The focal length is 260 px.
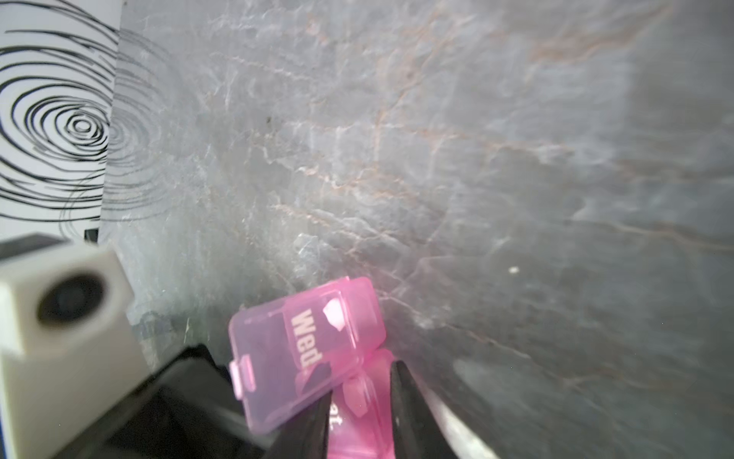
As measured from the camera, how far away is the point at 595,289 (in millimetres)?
69

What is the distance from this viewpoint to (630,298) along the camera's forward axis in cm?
6.5

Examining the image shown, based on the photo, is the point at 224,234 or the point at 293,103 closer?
the point at 293,103

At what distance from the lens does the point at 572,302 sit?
0.237 feet

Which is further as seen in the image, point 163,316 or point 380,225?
point 163,316

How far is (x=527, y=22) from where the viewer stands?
0.076 m

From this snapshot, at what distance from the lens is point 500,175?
0.082 m

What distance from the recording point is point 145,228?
0.941 feet

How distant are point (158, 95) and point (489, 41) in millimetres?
302

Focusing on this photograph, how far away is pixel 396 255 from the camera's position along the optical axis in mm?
104

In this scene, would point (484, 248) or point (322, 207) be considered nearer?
point (484, 248)

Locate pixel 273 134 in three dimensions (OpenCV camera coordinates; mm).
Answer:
(-50, -50, 148)

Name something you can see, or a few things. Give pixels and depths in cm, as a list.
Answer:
- raised lid (302, 346): 7.7 cm

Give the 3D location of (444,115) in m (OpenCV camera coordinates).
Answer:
(0.030, -0.037, 0.091)

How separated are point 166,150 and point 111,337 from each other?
0.188 m

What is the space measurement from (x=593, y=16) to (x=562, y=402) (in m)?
0.100

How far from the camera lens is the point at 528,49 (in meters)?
0.077

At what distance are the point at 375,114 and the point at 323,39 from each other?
50 mm
